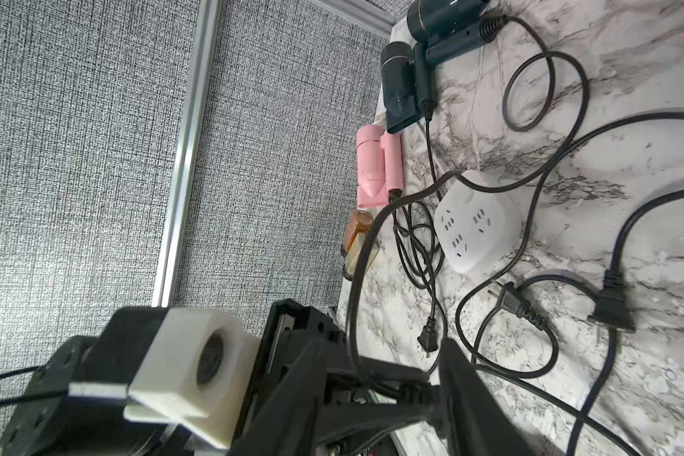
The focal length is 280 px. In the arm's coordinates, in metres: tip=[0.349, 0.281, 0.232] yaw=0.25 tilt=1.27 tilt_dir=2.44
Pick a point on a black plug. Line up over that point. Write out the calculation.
Black plug: pixel (612, 315)
Going straight down, the gripper lands at: (672, 348)
Offset right in the picture ≈ -0.022 m
Offset up in the picture ≈ 0.020 m
Picture right, in the arm's axes = (cos(yaw), sin(yaw)) = (cos(0.25), sin(0.25)) = (0.969, 0.247)
Picture up, in the arm's axes = (-sin(yaw), cos(yaw)) = (-0.247, 0.969)
Move = offset right × picture right + offset up × picture up = -0.022 × (0.969, 0.247) + 0.020 × (-0.247, 0.969) = (-0.026, 0.014) m
Target = tip + move = (0.349, 0.281) + (-0.026, 0.014) = (0.323, 0.295) m
Distance to move = √((-0.026)² + 0.014²) = 0.030 m
Already lined up (within 0.02 m)? 0.030 ≥ 0.02, so no
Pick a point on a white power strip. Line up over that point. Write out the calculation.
White power strip: pixel (478, 221)
Going straight down, the gripper lands at: (672, 348)
Offset right in the picture ≈ -0.122 m
Offset up in the picture ≈ 0.118 m
Picture right, in the arm's axes = (cos(yaw), sin(yaw)) = (cos(0.25), sin(0.25)) = (0.969, 0.247)
Picture up, in the arm's axes = (-sin(yaw), cos(yaw)) = (-0.247, 0.969)
Move = offset right × picture right + offset up × picture up = -0.122 × (0.969, 0.247) + 0.118 × (-0.247, 0.969) = (-0.147, 0.084) m
Target = tip + move = (0.349, 0.281) + (-0.147, 0.084) = (0.202, 0.365) m
Distance to move = √((-0.147)² + 0.084²) = 0.169 m
Already lined up (within 0.02 m)? 0.169 ≥ 0.02, so no
